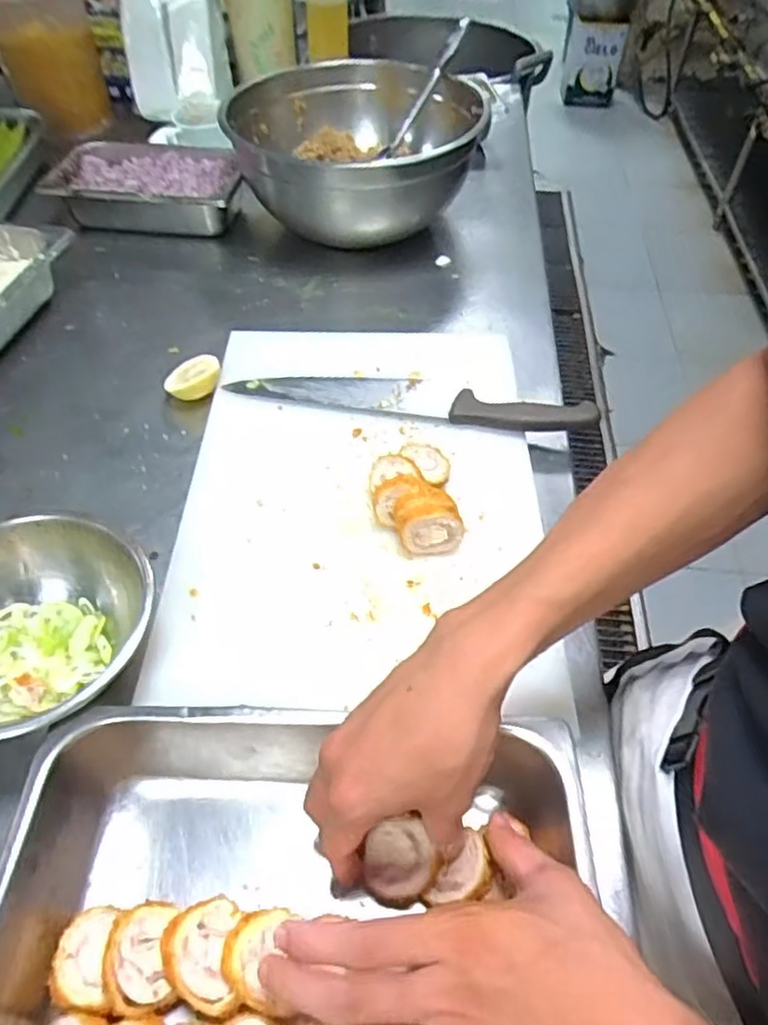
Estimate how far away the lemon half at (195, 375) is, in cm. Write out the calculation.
Endpoints: (165, 378), (219, 378)
Real span ≈ 5.5 cm
Apparent span = 219 - 165 = 54 px
Focal length ≈ 660 px
Distance from the camera = focal length · real span / apparent span = 660 · 5.5 / 54 = 67.2 cm
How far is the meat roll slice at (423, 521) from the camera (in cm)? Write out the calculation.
Endpoints: (393, 520), (462, 520)
Real span ≈ 5.6 cm
Apparent span = 462 - 393 = 69 px
Distance from the camera = focal length · real span / apparent span = 660 · 5.6 / 69 = 53.6 cm
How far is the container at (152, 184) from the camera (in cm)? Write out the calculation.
Endpoints: (41, 181), (236, 195)
Real span ≈ 27.0 cm
Apparent span = √((236 - 41)² + (195 - 181)²) = 196 px
Distance from the camera = focal length · real span / apparent span = 660 · 27.0 / 196 = 90.9 cm
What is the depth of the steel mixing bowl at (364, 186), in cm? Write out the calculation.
Endpoints: (219, 120), (490, 120)
Real span ≈ 35.5 cm
Apparent span = 490 - 219 = 271 px
Distance from the camera = focal length · real span / apparent span = 660 · 35.5 / 271 = 86.5 cm
